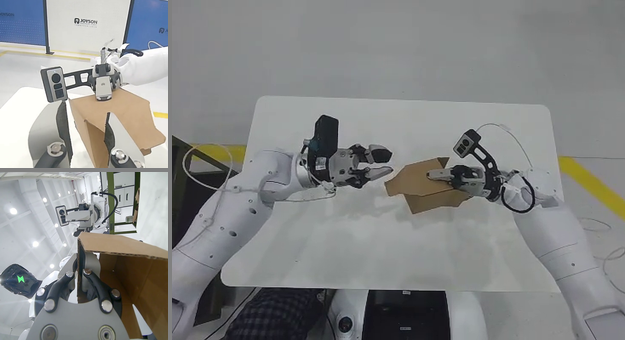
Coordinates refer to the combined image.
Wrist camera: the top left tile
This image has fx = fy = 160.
Looking at this photo, what's the depth of the point at x=148, y=72?
A. 1.2 feet
B. 0.2 feet
C. 0.7 feet
D. 0.4 feet
-> A
how about the point at x=2, y=109, is it farther than 1 foot from the camera
A. Yes
B. No
-> A
Please tell me the depth of the point at x=72, y=54 as seen from the camera.
A. 10.6 feet
B. 6.1 feet
-> A
What's the distance from my viewpoint to the point at x=27, y=35?
A. 50.5 feet
B. 10.5 feet
C. 23.0 feet
D. 111.0 feet
-> B
From the camera, how far is the point at x=134, y=45?
A. 2.6 feet
B. 5.0 feet
C. 9.7 feet
D. 1.3 feet
-> C
distance from camera to the point at x=95, y=37?
A. 4.6 feet
B. 21.3 feet
C. 45.9 feet
D. 9.9 feet
-> D
How much distance separates the camera from the point at x=73, y=62?
A. 4.6 feet
B. 9.5 feet
-> B
